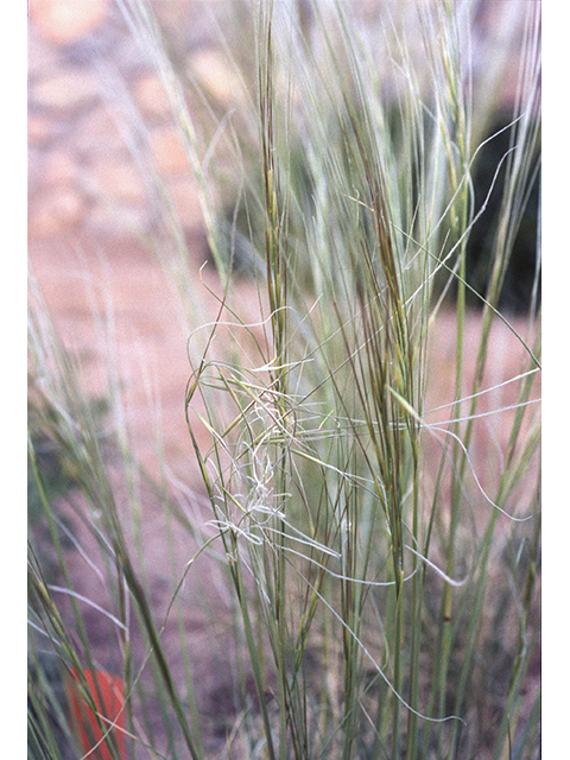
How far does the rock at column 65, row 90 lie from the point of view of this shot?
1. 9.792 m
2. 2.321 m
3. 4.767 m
2
